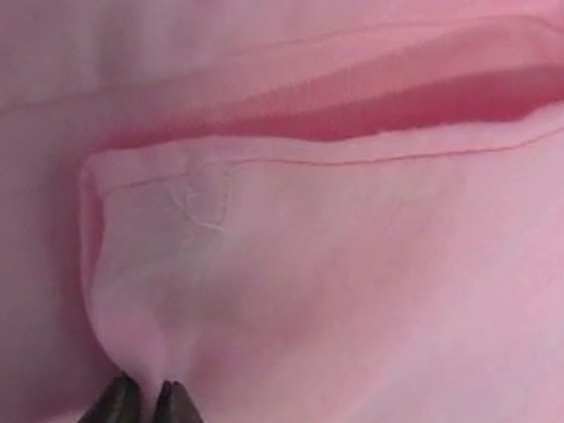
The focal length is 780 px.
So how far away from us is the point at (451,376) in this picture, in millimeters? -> 198 millimeters
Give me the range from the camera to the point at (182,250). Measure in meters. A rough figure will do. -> 0.14 meters
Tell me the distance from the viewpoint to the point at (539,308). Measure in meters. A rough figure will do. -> 0.20 meters
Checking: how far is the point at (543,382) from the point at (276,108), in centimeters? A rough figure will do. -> 13 centimeters
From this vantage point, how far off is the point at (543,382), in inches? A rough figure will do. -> 9 inches
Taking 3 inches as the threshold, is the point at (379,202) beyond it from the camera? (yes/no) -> yes
